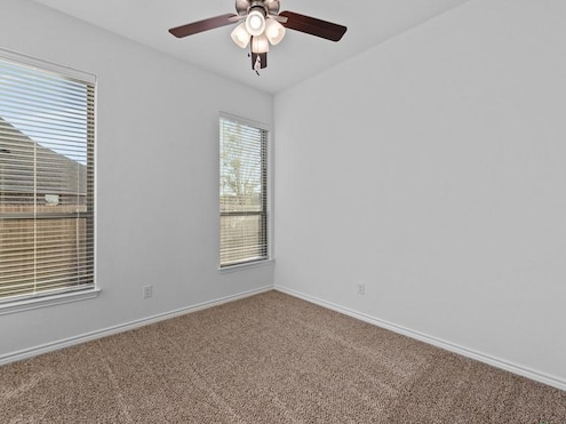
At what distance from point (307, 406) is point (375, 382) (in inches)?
21.7

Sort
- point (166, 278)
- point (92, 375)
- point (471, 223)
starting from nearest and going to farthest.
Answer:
point (92, 375)
point (471, 223)
point (166, 278)

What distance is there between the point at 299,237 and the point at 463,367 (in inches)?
81.5

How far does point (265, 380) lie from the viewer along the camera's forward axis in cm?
201

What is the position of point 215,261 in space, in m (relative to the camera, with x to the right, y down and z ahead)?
(-0.80, 0.58, 3.41)

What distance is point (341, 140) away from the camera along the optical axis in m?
3.27

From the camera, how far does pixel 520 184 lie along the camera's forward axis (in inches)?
85.1

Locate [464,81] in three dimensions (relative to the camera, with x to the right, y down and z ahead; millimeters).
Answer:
(1411, -1019, 2393)

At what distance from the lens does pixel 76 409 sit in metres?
1.65

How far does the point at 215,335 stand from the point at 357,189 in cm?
201

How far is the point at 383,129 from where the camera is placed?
9.54 feet

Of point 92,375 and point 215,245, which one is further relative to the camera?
point 215,245

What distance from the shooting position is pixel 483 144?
7.61ft

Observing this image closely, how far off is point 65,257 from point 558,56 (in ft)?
12.8

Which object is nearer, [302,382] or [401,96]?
[302,382]

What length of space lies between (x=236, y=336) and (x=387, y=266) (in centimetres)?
157

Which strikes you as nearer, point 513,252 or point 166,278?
point 513,252

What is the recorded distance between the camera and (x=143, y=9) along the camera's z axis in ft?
7.58

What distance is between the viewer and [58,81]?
2.32 metres

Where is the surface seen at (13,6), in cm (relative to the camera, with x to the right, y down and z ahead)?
(-200, -152, 208)

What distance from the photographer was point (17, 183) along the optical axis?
7.00ft

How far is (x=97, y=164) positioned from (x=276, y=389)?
2.31 meters

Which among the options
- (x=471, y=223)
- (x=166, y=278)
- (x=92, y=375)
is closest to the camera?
(x=92, y=375)
